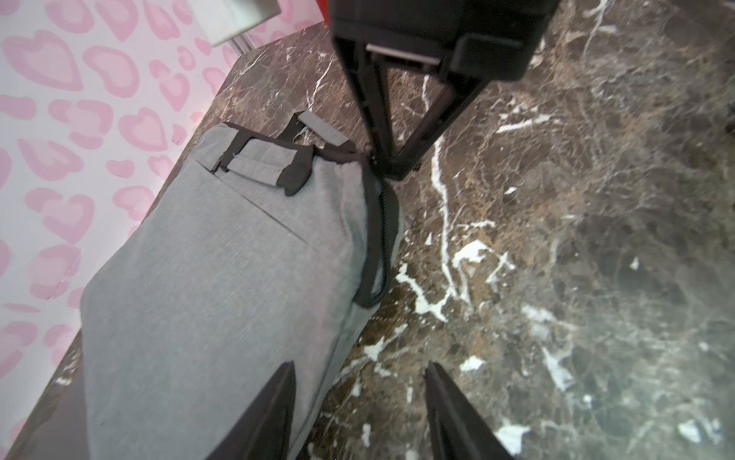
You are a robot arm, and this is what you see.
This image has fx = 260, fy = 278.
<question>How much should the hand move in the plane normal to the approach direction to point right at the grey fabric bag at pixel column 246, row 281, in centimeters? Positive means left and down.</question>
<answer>(9, 4)</answer>
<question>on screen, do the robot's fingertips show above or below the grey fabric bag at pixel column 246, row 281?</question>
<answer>below</answer>
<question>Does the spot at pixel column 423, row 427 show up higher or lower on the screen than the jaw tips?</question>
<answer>lower</answer>
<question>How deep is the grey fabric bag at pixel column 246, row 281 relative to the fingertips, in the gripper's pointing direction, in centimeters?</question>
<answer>11</answer>
